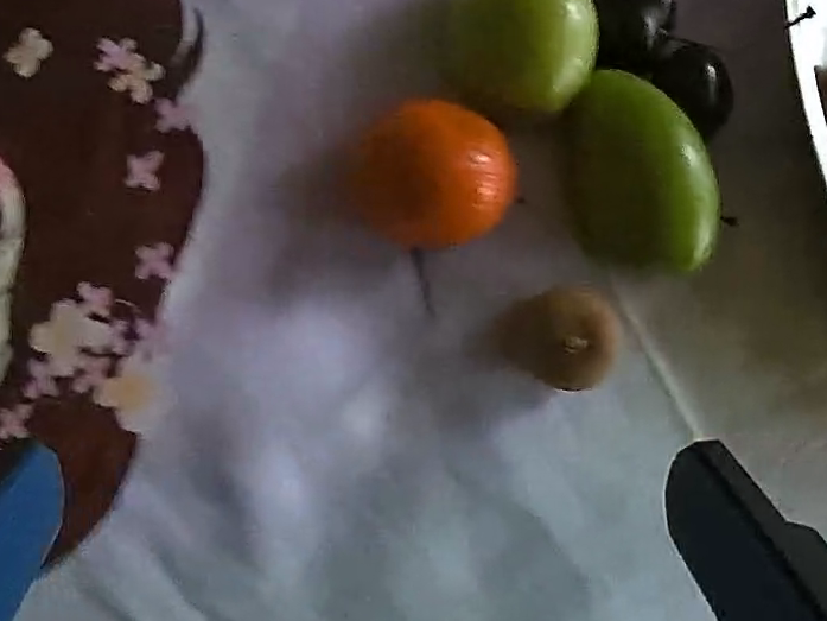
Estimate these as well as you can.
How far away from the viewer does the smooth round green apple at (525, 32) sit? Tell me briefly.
0.170 meters from the camera.
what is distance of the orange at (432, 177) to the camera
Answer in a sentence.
That's 0.163 meters.
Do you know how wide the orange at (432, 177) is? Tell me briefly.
Around 0.039 meters across.
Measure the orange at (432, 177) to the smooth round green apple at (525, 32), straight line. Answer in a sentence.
It comes to 0.044 meters.
